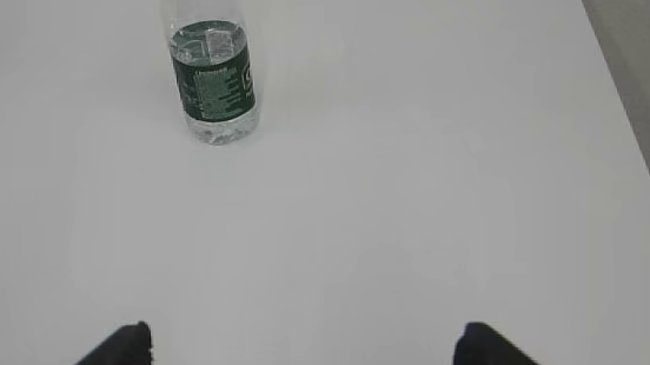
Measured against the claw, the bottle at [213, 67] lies left.
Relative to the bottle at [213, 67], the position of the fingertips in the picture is lower.
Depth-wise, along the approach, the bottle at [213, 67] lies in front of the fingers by 334mm.
